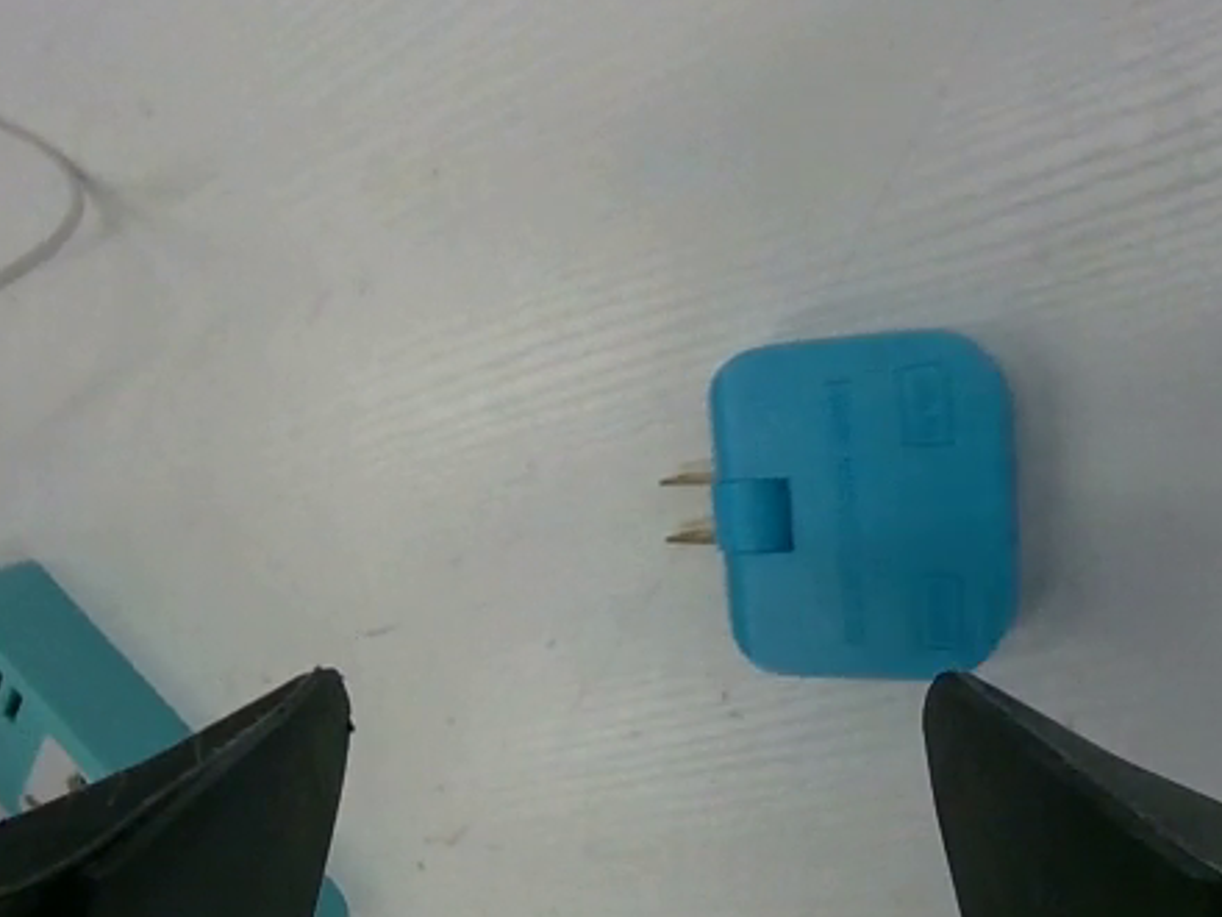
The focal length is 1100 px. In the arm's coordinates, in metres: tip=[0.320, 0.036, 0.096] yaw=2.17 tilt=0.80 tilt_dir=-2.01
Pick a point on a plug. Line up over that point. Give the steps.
Plug: at (859, 482)
Where the gripper would land: (807, 594)
Error right in the picture ≈ 0.010 m
Error up in the picture ≈ 0.022 m
Picture right, in the arm's axes = (cos(yaw), sin(yaw)) = (cos(2.17), sin(2.17)) = (-0.564, 0.826)
Picture up, in the arm's axes = (-sin(yaw), cos(yaw)) = (-0.826, -0.564)
Move = error right * picture right + error up * picture up = 0.010 * (-0.564, 0.826) + 0.022 * (-0.826, -0.564) = (-0.024, -0.004) m
Target = tip + move = (0.320, 0.036) + (-0.024, -0.004) = (0.296, 0.032) m
Length of the move = sqrt((-0.024)^2 + (-0.004)^2) = 0.024 m
Lined up before moving (within 0.02 m)? 0.024 >= 0.02, so no
